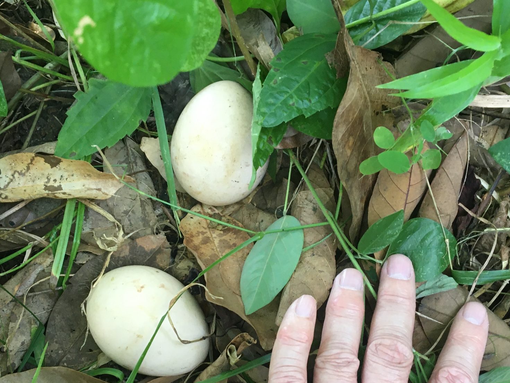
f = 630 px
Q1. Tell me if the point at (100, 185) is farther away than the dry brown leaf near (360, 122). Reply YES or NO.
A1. YES

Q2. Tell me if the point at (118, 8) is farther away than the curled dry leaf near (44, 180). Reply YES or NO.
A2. NO

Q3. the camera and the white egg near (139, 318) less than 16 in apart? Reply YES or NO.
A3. YES

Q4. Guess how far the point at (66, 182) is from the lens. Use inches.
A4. It's about 12.7 in away.

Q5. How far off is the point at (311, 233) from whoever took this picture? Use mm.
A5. The camera is 308 mm from the point at (311, 233).

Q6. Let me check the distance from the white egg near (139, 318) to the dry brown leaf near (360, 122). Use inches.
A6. Around 5.4 in, point to point.

